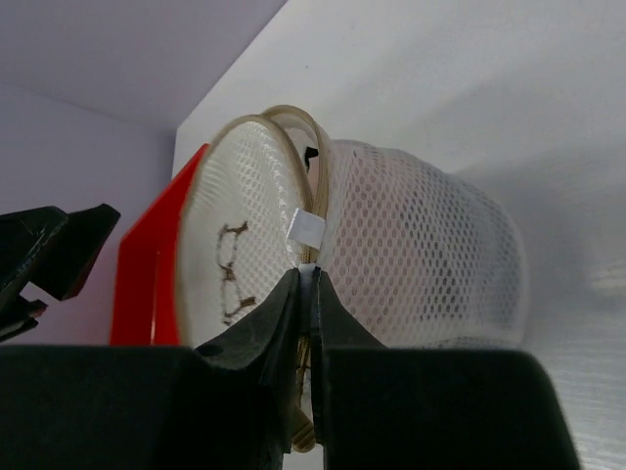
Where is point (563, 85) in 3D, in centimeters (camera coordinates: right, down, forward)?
(15.1, -9.1, 23.6)

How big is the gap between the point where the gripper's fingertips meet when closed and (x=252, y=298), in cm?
4.0

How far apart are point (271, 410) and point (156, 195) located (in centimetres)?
89.6

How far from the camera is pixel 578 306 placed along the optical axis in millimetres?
210

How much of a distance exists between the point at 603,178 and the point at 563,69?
7.7cm

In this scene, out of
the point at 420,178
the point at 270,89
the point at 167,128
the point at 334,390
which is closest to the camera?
the point at 334,390

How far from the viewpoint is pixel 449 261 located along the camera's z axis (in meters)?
0.175

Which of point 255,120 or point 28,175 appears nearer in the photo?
point 255,120

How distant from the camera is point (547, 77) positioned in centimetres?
24.5

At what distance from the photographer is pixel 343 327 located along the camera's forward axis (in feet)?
0.295

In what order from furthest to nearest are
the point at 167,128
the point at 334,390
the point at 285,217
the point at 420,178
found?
the point at 167,128 > the point at 420,178 > the point at 285,217 > the point at 334,390

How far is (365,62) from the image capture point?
39.1cm

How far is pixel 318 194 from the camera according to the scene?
0.151 metres

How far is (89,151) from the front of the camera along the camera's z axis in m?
0.803

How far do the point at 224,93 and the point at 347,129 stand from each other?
1.237 ft

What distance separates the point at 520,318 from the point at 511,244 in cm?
4.4

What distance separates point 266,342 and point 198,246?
6.54 inches

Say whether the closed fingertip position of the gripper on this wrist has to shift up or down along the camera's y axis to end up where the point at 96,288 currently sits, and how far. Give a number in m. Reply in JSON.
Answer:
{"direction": "down", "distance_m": 0.090}

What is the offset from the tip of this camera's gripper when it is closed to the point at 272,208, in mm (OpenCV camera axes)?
(-16, -29, 18)

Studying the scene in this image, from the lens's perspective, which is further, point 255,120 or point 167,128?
point 167,128

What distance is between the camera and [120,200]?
82.0cm

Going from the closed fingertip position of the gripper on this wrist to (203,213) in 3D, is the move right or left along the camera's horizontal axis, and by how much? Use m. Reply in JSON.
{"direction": "left", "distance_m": 0.065}

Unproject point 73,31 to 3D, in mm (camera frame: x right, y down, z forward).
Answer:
(-398, -324, 612)

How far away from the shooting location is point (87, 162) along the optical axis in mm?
795

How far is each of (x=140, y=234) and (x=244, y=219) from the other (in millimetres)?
626

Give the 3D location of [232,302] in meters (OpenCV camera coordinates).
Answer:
(-0.045, 0.035, 0.195)
